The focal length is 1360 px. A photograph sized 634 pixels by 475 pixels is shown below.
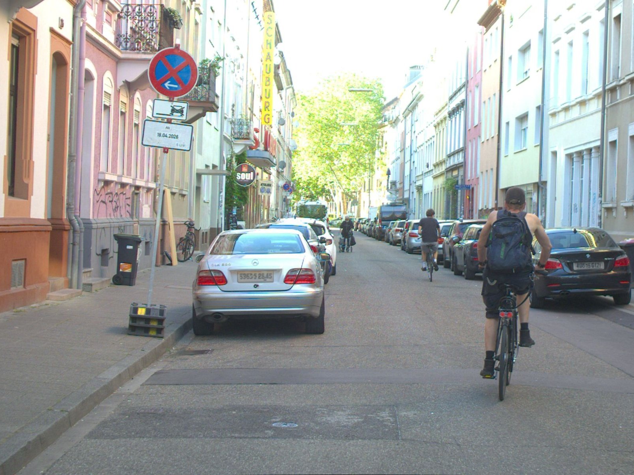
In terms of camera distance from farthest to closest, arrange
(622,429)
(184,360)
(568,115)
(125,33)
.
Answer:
(568,115)
(125,33)
(184,360)
(622,429)

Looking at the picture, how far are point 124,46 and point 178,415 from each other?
1571 centimetres

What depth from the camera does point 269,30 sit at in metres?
72.8

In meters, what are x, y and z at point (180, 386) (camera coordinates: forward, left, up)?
(12.36, 1.24, -1.35)

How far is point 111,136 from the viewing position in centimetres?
2450

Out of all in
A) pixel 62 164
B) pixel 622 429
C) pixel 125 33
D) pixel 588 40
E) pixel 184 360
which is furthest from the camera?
pixel 588 40

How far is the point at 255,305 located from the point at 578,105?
1140 inches

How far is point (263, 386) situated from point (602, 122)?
2968 centimetres

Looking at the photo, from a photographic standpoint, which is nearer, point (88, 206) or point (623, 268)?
point (88, 206)

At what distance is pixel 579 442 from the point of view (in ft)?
30.5

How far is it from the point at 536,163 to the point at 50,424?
43941 mm

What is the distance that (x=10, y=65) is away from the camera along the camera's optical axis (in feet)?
56.0

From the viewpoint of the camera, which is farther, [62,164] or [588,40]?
[588,40]

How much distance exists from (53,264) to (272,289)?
434 cm

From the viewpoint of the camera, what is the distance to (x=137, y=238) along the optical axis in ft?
81.3

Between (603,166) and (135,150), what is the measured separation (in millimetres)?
17891

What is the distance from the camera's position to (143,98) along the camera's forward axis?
28479mm

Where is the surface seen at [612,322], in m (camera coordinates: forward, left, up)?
(22.10, -4.83, -1.37)

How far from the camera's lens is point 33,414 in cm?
958

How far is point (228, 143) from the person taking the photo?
50.7 metres

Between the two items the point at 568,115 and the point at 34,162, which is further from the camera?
the point at 568,115

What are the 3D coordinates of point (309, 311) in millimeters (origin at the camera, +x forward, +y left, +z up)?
(17000, 96, -925)

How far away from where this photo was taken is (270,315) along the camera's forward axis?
1664cm
